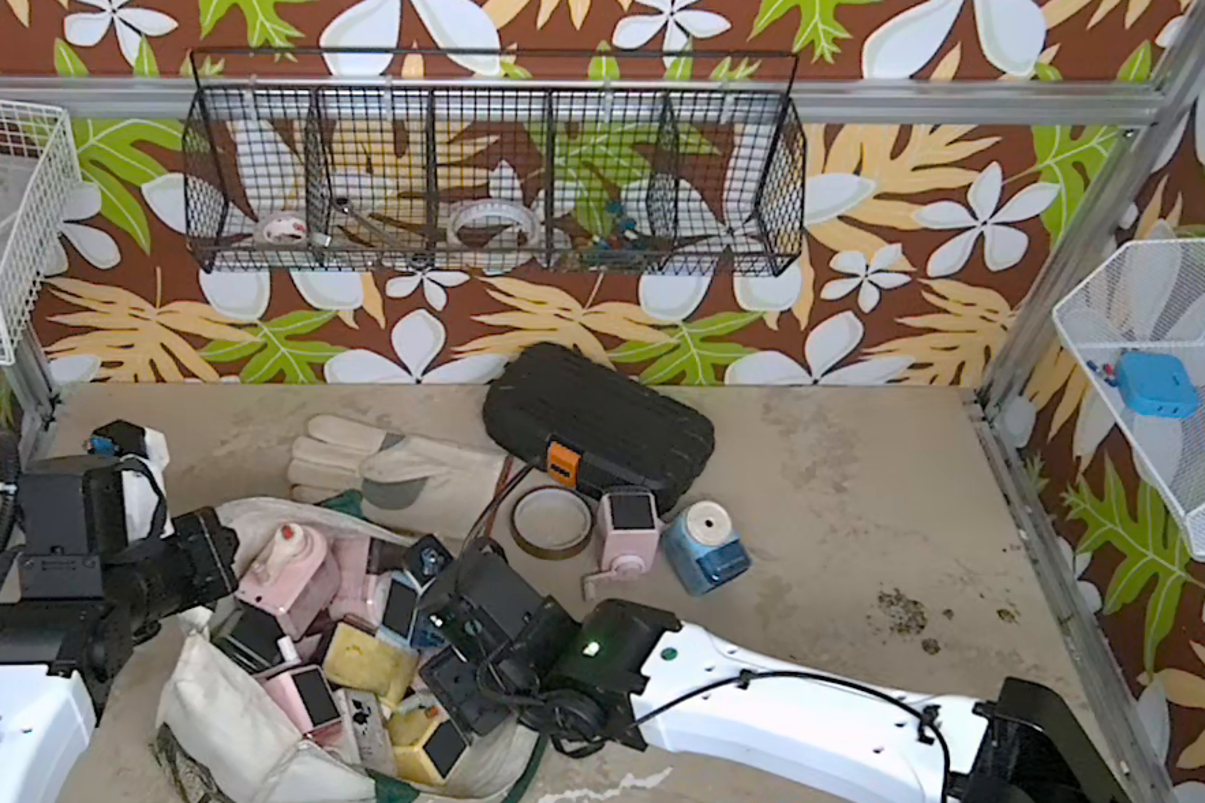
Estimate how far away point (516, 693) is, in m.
0.655
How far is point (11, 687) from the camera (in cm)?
53.6
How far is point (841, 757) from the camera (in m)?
0.500
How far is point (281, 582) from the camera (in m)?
0.841
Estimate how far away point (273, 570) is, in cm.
83.5
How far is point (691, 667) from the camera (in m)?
0.569
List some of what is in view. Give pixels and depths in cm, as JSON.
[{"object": "blue pencil sharpener", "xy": [706, 551], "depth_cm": 100.7}, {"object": "yellow pencil sharpener", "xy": [352, 654], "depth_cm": 87.6}, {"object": "large pink pencil sharpener", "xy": [288, 574], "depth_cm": 84.5}, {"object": "brown tape roll", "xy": [550, 520], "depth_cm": 109.2}, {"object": "black hard case", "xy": [650, 447], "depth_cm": 109.5}]
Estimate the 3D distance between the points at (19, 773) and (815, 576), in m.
0.850
